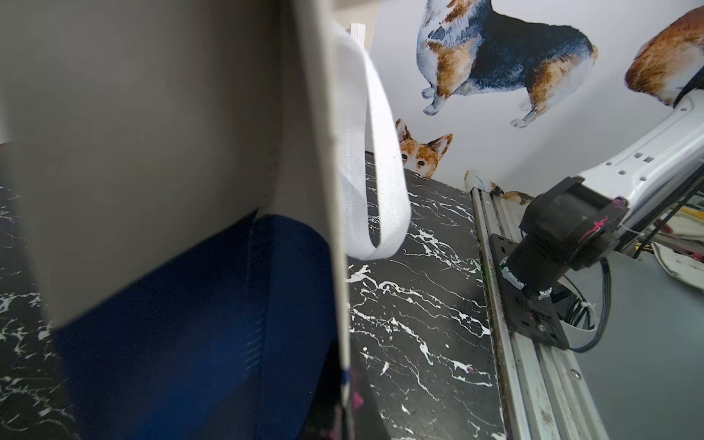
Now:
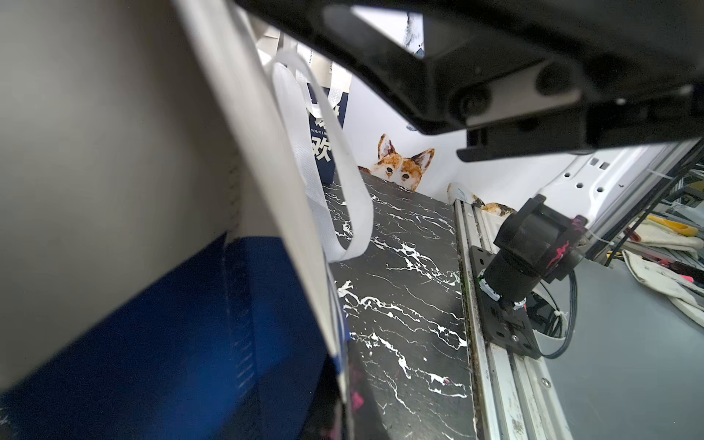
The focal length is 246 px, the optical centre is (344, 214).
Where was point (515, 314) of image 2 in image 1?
[540, 303]
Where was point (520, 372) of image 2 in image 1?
[547, 362]
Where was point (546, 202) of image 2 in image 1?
[583, 183]
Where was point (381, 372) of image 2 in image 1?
[402, 357]
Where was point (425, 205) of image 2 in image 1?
[442, 192]
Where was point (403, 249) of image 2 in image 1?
[420, 235]
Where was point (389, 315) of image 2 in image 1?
[409, 300]
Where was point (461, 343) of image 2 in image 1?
[484, 331]
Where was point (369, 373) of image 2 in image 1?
[390, 359]
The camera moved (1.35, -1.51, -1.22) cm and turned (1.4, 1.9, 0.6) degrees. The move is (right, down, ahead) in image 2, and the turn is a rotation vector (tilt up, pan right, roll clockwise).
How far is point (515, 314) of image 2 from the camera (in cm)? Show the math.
Same point in image 1: (540, 303)
Lens distortion: small
With the camera's turn undone = (540, 303) rotated by (-1.4, -1.9, -0.6) degrees = (530, 306)
Shift in x = 530 - 515 = 15 px
Pixels from centre = 530 - 344 = 186 px
Depth = (focal length * move right - pixels from centre * move ahead) / shift = (246 * 1.35 - 186 * (-1.22)) / 15 = (332.1 - (-226.92)) / 15 = 559.02 / 15 = 37.3 cm
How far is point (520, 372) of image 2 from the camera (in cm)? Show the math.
Same point in image 1: (547, 362)
Lens distortion: small, but non-square pixels can throw off triangulation
Depth: about 30.6 cm
